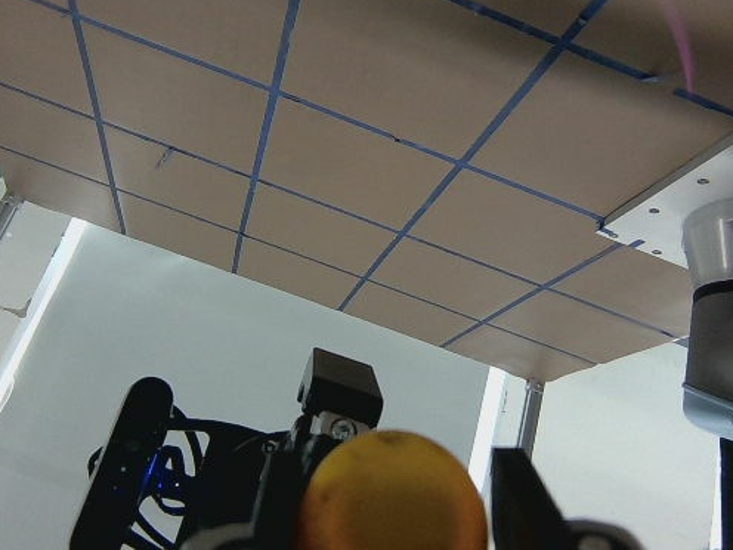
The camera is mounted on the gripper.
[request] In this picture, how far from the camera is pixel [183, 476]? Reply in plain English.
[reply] From the viewpoint of this photo, pixel [183, 476] is 0.314 metres away.
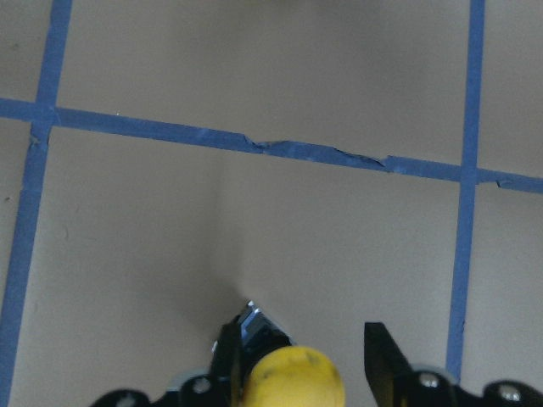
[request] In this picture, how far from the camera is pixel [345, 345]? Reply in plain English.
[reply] From the viewpoint of this photo, pixel [345, 345] is 0.217 metres away.
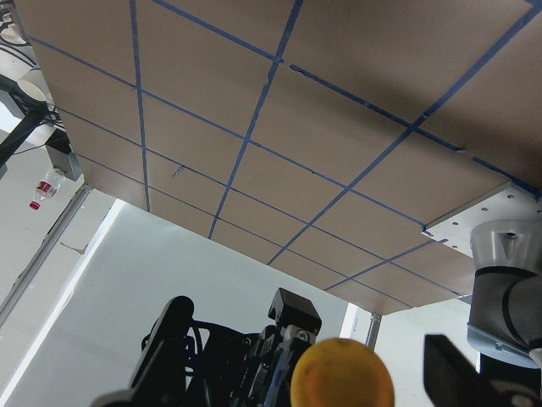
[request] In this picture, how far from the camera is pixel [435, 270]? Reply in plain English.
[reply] From the viewpoint of this photo, pixel [435, 270] is 1.022 metres away.
